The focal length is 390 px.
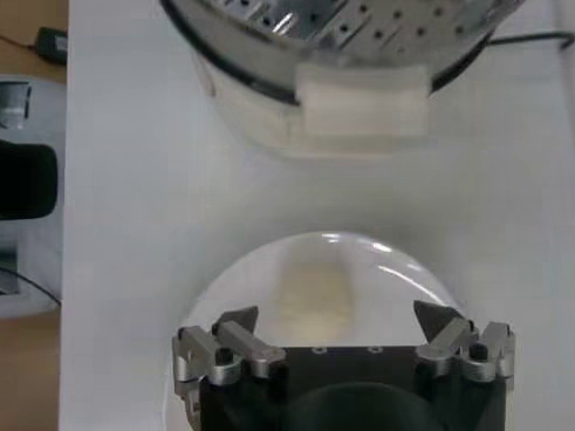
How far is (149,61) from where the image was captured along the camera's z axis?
44.6 centimetres

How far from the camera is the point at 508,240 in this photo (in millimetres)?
419

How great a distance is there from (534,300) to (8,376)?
1241mm

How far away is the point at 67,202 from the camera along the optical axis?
418mm

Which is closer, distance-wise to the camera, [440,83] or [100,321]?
[440,83]

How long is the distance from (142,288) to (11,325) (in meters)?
0.921

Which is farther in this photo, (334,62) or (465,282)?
(465,282)

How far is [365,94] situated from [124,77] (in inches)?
12.57

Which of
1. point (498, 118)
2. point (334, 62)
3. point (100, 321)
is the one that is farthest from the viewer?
point (498, 118)

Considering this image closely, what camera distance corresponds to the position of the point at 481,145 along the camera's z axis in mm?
438

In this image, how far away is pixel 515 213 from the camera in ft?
1.391

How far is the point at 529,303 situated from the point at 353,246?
21.6cm

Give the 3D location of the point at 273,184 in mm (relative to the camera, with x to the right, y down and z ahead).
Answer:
(-14, -34, 426)

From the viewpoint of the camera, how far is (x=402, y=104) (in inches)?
9.20

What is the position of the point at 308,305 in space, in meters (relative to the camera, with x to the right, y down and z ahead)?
(0.022, 0.092, 0.395)

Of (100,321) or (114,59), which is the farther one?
(114,59)

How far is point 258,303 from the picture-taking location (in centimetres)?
39.1

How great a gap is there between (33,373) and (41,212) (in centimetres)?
47.2

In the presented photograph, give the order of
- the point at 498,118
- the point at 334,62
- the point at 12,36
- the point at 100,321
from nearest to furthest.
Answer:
1. the point at 334,62
2. the point at 100,321
3. the point at 498,118
4. the point at 12,36

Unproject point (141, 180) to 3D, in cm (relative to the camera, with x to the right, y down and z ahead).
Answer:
(-15.4, -3.6, 42.3)

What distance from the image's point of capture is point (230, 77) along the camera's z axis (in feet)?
0.929

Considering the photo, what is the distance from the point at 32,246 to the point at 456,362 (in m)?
0.972

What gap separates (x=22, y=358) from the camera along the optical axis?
3.494 ft
